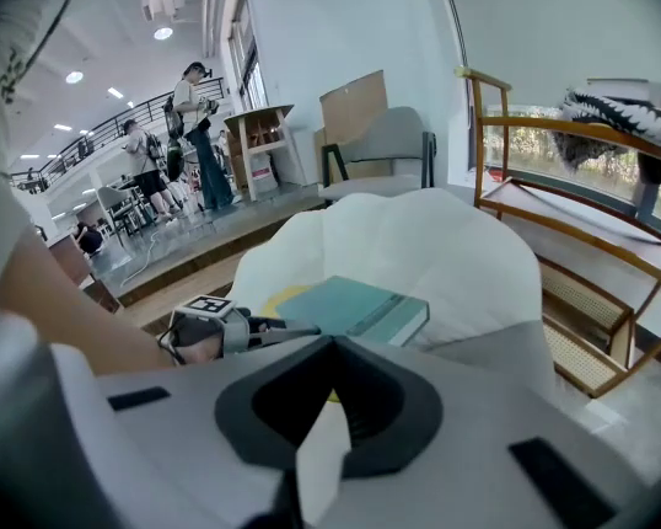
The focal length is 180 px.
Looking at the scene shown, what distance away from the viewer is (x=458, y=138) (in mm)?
651

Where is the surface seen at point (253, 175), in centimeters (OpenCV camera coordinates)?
(-83.9, -95.1, 177.8)

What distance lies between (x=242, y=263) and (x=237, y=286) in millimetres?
88

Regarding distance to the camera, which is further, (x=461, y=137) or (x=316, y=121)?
(x=316, y=121)

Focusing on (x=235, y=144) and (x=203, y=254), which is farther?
(x=235, y=144)

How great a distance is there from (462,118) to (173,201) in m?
3.75

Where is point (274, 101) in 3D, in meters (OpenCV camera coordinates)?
(-0.746, -2.110, 1.835)

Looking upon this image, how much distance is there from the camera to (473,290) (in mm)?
300

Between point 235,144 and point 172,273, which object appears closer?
point 172,273

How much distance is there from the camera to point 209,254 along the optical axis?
1.13 metres

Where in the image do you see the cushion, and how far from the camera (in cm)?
(425, 245), 41.6 cm

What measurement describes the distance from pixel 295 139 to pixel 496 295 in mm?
1754

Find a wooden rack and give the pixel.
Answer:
(571, 215)

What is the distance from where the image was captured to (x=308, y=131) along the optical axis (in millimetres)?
1508

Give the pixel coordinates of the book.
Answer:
(358, 308)

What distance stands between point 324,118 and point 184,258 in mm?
1464

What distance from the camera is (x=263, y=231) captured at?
1.26m

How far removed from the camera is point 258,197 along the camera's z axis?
1664 mm

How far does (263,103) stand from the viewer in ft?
9.33

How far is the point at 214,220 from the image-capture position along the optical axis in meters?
1.37
